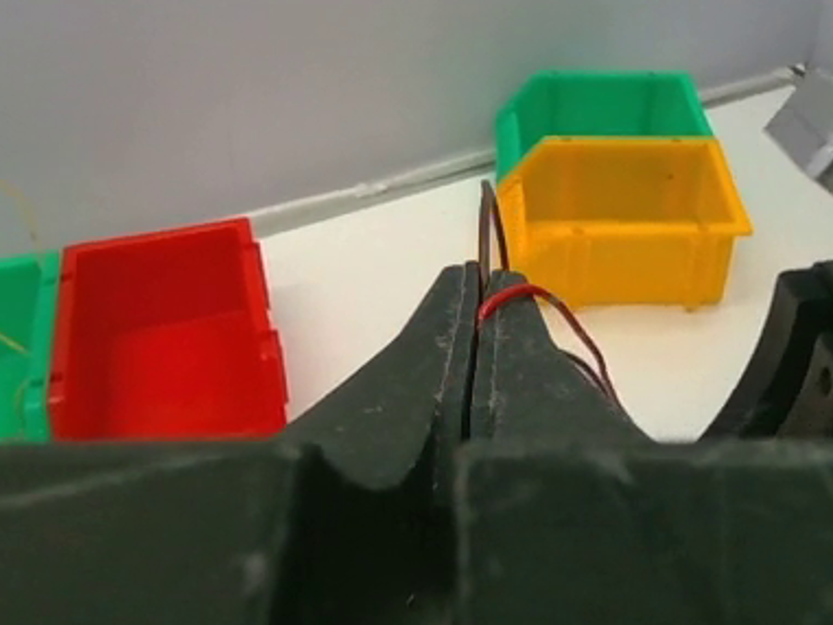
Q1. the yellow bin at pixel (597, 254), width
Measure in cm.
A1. 17.9 cm.

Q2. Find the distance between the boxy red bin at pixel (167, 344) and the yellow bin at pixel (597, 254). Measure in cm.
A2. 30.4 cm.

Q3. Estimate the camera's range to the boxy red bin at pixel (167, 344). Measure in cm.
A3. 58.7 cm.

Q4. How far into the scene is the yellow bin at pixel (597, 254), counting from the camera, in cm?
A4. 60.5 cm.

